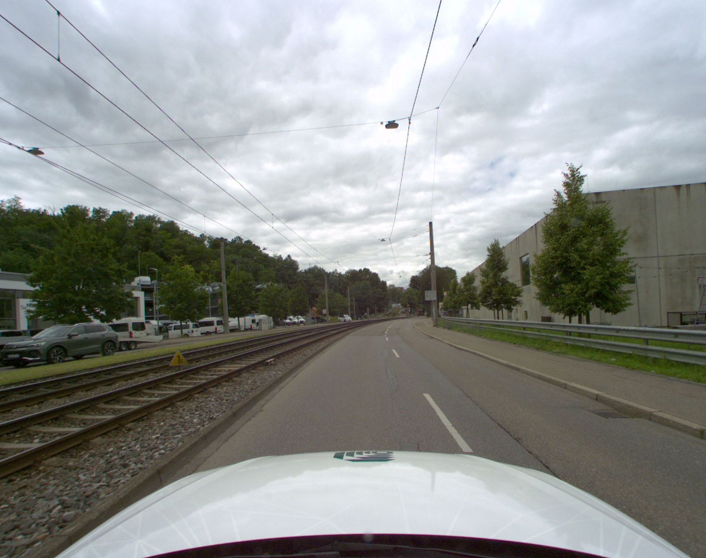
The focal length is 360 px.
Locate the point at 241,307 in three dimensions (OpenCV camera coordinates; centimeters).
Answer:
(-1485, 387, 4873)

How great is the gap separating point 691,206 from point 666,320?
236 inches

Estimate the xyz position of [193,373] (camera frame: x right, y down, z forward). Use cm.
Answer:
(-457, 268, 1028)

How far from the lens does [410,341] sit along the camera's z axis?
21.3 meters

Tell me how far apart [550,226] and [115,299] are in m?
27.7

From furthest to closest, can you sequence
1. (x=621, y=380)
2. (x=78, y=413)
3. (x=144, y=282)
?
(x=144, y=282)
(x=621, y=380)
(x=78, y=413)

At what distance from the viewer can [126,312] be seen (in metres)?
28.4

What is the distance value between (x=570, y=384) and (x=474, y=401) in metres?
2.37

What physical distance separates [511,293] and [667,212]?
8.92 meters

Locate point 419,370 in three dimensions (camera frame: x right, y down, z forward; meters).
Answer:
(1.79, 2.45, 9.62)

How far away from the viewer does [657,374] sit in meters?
7.42

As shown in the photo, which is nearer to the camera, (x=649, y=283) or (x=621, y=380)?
(x=621, y=380)

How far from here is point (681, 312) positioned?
61.2ft

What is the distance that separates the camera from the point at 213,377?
975 centimetres

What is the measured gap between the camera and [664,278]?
746 inches

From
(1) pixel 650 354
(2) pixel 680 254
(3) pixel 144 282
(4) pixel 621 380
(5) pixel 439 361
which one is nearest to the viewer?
(4) pixel 621 380

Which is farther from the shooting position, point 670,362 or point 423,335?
point 423,335

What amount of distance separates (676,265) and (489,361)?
49.0 ft

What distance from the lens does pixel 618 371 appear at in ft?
26.0

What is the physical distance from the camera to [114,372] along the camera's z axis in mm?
11352

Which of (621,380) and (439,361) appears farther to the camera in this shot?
(439,361)

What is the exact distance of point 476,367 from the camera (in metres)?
10.3

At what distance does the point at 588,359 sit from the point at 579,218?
6949 mm
